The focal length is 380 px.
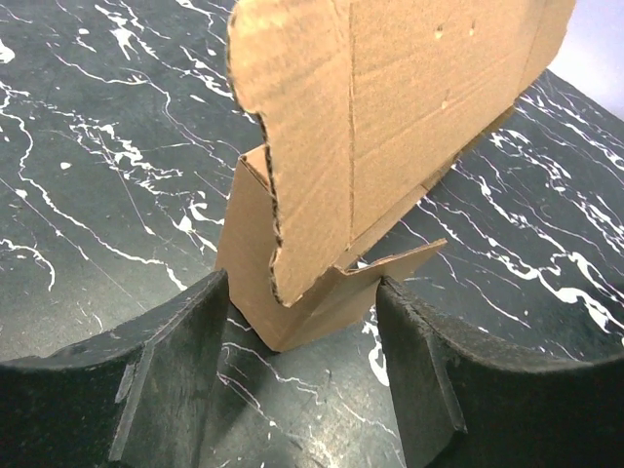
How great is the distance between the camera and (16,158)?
0.20m

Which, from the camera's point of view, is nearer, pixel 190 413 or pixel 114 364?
pixel 114 364

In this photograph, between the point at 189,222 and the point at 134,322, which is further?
the point at 189,222

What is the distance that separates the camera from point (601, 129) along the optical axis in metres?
0.48

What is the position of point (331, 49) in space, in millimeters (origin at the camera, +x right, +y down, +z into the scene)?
(6, -38, 77)

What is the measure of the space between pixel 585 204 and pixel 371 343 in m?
0.30

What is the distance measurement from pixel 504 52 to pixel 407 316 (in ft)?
0.46

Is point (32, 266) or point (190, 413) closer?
point (190, 413)

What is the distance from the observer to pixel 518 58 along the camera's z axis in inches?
7.49

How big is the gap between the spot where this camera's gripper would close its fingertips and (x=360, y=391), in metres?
0.08

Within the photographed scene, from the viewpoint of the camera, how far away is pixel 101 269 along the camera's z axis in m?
0.19

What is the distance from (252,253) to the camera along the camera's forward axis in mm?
158

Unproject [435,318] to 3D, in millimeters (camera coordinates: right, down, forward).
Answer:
(34, 21, 98)

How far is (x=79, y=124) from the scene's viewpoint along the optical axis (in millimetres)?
228

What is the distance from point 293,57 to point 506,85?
0.553ft

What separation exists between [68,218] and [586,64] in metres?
0.65

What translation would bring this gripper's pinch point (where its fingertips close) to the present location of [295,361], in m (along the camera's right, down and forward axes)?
(-0.003, 0.045, 0.046)

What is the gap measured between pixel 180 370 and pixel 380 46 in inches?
3.65

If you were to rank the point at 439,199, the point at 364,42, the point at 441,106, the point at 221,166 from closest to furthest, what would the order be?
the point at 364,42 < the point at 441,106 < the point at 221,166 < the point at 439,199

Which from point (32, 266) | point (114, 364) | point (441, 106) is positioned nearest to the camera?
point (114, 364)

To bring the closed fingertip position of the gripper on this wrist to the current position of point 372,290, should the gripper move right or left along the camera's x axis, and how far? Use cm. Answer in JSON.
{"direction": "right", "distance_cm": 3.2}

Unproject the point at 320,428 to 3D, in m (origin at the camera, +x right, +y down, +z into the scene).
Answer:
(0.007, 0.092, 0.182)

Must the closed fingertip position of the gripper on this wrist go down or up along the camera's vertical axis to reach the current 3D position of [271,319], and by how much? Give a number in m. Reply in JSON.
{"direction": "down", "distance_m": 0.019}

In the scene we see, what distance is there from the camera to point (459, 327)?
0.09 m

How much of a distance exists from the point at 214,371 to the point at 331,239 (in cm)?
6.2

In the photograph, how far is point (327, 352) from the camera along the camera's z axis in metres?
0.20

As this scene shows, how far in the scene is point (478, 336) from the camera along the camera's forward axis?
0.283 ft
